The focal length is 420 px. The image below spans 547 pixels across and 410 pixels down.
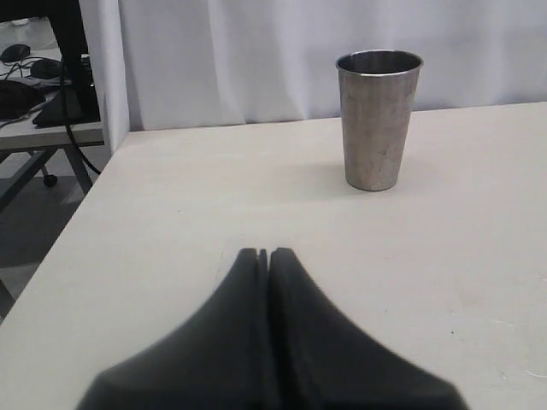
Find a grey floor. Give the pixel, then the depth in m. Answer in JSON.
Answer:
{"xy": [34, 222], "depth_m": 1.824}

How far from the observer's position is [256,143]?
63.7 centimetres

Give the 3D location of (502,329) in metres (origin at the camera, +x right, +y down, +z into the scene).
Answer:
(0.174, 0.109, 0.322)

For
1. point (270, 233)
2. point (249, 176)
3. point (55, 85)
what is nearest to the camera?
point (270, 233)

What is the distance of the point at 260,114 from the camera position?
2.263ft

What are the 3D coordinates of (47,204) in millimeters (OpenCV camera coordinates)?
(-1024, 86, 1939)

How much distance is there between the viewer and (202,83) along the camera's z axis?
662mm

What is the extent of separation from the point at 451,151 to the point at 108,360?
47.0 centimetres

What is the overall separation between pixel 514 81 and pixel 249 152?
1.412ft

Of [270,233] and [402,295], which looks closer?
[402,295]

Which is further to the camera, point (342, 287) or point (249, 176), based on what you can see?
point (249, 176)

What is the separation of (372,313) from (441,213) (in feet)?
0.532

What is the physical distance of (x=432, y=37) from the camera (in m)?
0.629

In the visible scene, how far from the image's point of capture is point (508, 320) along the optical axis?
1.076 ft

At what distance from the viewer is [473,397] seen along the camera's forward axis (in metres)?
0.279

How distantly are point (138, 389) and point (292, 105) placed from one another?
2.142 ft

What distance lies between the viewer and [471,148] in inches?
22.19

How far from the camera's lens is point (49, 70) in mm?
1032
